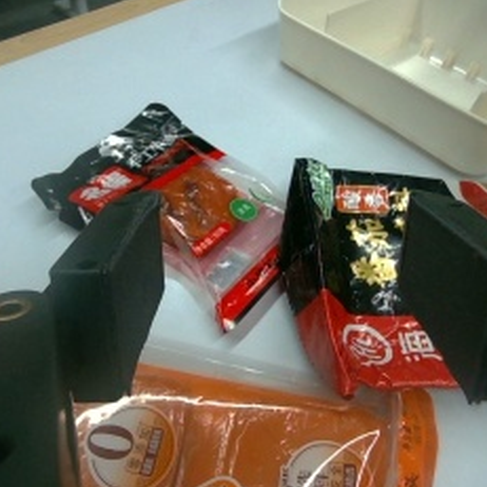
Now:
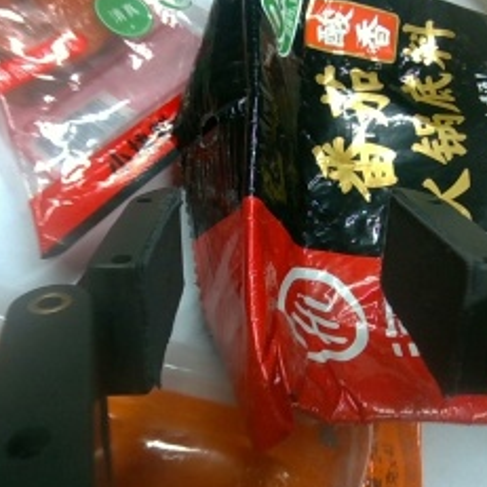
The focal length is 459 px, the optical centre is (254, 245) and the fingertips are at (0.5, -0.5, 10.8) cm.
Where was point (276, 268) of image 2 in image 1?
[340, 324]
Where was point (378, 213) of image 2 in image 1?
[389, 293]
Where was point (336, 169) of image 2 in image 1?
[364, 273]
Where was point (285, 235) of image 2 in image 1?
[342, 308]
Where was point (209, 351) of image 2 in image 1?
[312, 373]
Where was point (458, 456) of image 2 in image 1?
[461, 425]
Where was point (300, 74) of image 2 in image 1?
[337, 227]
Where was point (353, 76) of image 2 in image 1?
[366, 224]
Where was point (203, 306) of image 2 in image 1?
[306, 350]
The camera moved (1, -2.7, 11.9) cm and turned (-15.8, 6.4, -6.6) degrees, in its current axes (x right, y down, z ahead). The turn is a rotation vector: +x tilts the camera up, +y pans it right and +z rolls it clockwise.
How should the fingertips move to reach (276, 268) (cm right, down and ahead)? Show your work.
In image 1: (340, 324)
Lens distortion: small
Without the rotation = (340, 324) rotated by (15.8, -6.4, 6.6) degrees = (285, 203)
Parallax in y = 203 - 268 = -65 px
Pixels from centre = 203 - 245 = -42 px
Depth = (focal length × move down - pixels from centre × move ahead) / parallax = (459 × (-2.7) - (-42) × 11.9) / (-65) = (-1239.3 - (-499.8)) / (-65) = -739.5 / (-65) = 11.4 cm
Right of the camera = (x - centre x) × depth / focal length = (276 - 254) × 11.4 / 459 = 0.5 cm
Down from the camera = (y - centre y) × depth / focal length = (268 - 245) × 11.4 / 459 = 0.6 cm
From the fingertips = (right, down, depth) - fingertips = (0.5, 0.6, 11.4) - (0.5, -0.5, 10.8) = (0.0, 1.1, 0.6) cm
Between the fingers? maybe
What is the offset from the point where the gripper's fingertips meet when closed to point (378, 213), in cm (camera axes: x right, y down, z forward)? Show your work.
In image 1: (389, 293)
Lens distortion: small
Without the rotation = (389, 293) rotated by (15.8, -6.4, 6.6) degrees = (336, 178)
Parallax in x = 336 - 378 = -42 px
Pixels from centre = 336 - 254 = 82 px
Depth = (focal length × move right - pixels from centre × move ahead) / parallax = (459 × 1 - 82 × 11.9) / (-42) = (459 - 975.8) / (-42) = -516.8 / (-42) = 12.3 cm
Right of the camera = (x - centre x) × depth / focal length = (378 - 254) × 12.3 / 459 = 3.3 cm
Down from the camera = (y - centre y) × depth / focal length = (213 - 245) × 12.3 / 459 = -0.9 cm
From the fingertips = (right, down, depth) - fingertips = (3.3, -0.9, 12.3) - (0.5, -0.5, 10.8) = (2.8, -0.4, 1.5) cm
Between the fingers? no
